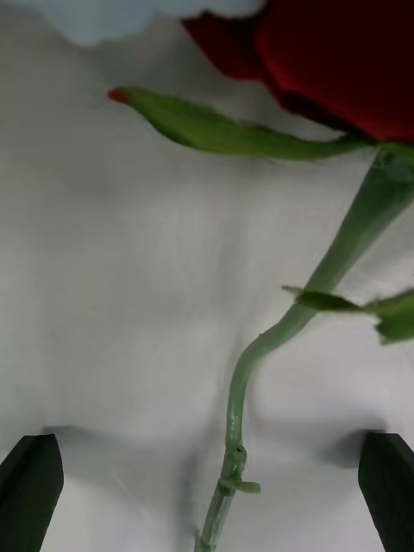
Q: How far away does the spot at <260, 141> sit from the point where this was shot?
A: around 71 mm
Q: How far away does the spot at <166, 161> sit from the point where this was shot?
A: around 72 mm
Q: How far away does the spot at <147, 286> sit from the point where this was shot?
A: around 83 mm
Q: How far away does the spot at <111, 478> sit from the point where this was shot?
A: around 108 mm
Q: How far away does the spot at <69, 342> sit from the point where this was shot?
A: around 90 mm
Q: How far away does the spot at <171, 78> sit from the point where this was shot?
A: around 67 mm
